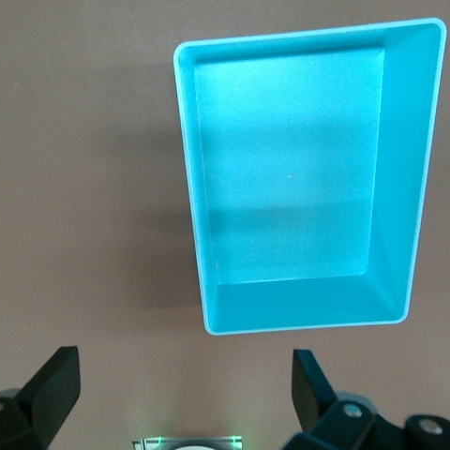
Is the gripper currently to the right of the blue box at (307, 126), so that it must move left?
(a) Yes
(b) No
b
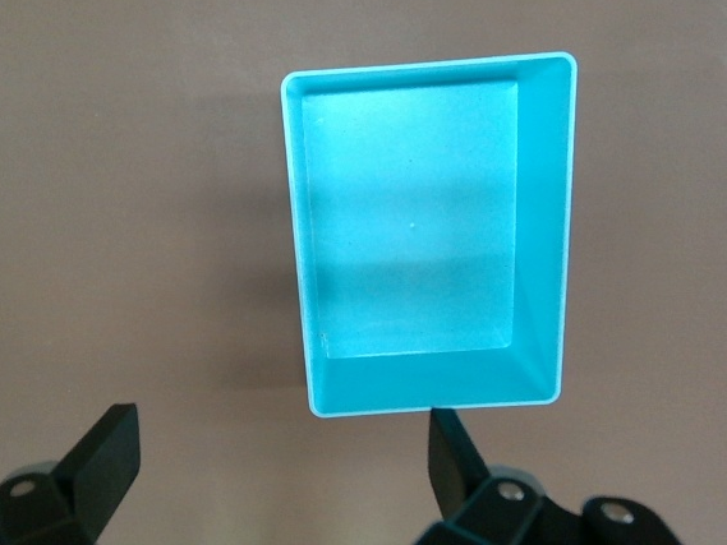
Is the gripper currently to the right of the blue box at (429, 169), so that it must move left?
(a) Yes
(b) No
b
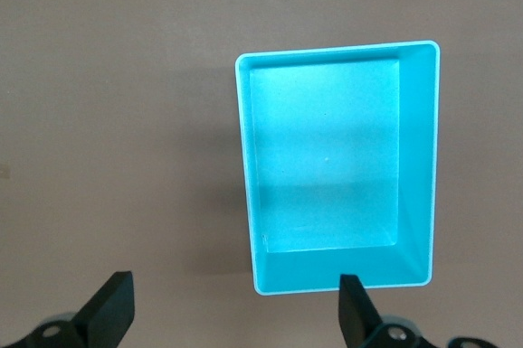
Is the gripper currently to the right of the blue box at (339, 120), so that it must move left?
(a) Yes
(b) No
b
